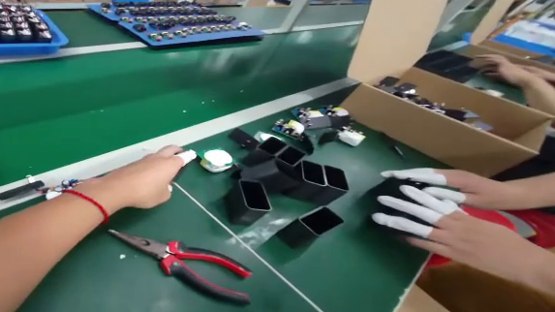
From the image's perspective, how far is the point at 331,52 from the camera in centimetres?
163.2

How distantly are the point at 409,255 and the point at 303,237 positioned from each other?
0.492 ft

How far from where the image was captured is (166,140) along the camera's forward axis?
485 mm

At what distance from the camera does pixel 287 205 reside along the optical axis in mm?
494

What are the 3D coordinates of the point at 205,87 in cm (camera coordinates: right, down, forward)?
(-14.8, -20.5, 68.5)

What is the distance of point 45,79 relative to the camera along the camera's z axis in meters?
0.477

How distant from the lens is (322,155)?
2.191 ft

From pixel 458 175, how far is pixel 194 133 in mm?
375

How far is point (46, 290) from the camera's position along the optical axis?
0.845 ft

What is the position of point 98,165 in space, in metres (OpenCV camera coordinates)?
(-0.227, 0.024, 0.364)

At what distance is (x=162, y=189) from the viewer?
1.021ft

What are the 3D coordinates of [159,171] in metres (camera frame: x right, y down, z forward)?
(-0.116, 0.025, 0.310)

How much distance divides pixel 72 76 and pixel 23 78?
10.1 centimetres

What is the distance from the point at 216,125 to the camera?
22.40 inches

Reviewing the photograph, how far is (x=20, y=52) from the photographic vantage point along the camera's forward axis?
48.2 centimetres
